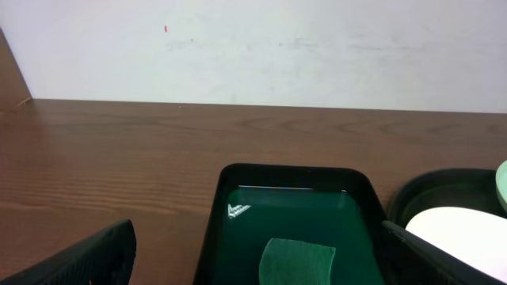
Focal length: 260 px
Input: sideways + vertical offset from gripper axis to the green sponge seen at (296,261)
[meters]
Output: The alignment correction needed for the green sponge seen at (296,261) in gripper coordinates is 0.038 meters to the right and 0.129 meters down.
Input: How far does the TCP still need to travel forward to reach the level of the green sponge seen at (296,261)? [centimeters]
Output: The forward distance from the fingertips along the approach axis to the green sponge seen at (296,261) is 9.3 centimeters.
